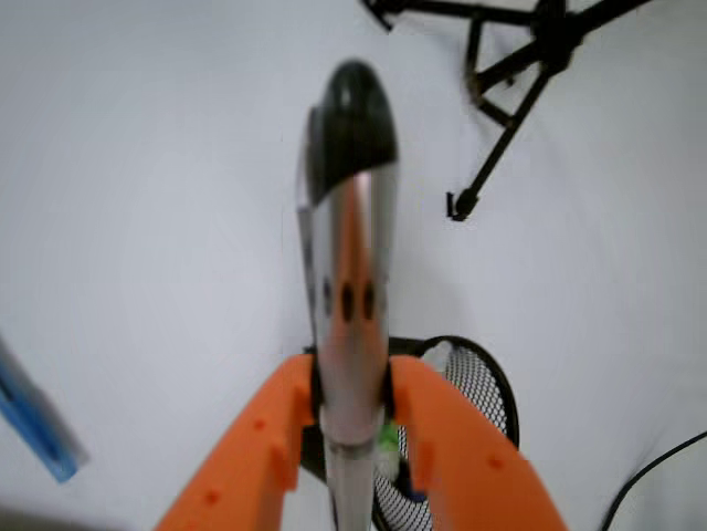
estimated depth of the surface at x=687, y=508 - 0.538 metres.
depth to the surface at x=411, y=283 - 0.285 metres.
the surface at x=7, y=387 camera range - 0.160 metres.
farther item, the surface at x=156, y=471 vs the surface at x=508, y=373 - The surface at x=508, y=373.
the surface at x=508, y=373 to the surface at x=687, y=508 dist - 0.470 metres.
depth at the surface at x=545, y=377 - 0.370 metres.
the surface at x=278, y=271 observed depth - 0.228 metres.
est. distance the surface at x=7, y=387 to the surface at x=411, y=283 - 0.230 metres.
